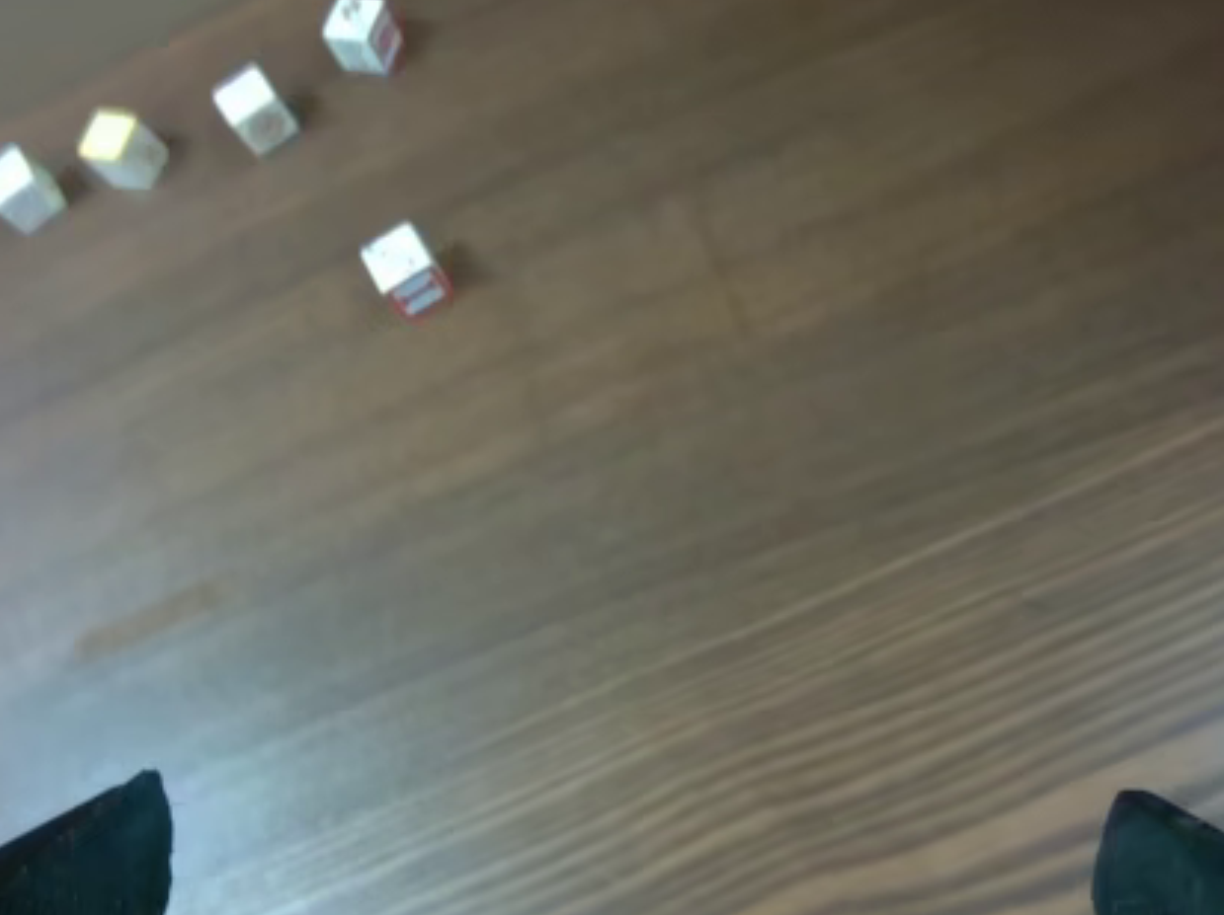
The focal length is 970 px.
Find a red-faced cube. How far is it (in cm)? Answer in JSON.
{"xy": [401, 265], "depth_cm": 47.5}
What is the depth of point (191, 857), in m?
0.426
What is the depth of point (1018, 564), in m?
0.398
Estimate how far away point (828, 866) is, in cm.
37.4
